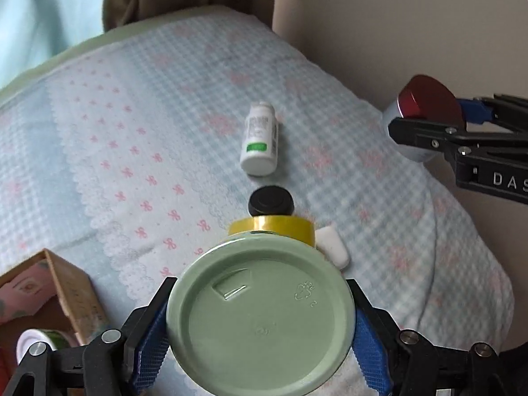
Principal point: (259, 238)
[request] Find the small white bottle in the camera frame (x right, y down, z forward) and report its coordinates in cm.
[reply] (-0.2, -8.4, 34.7)
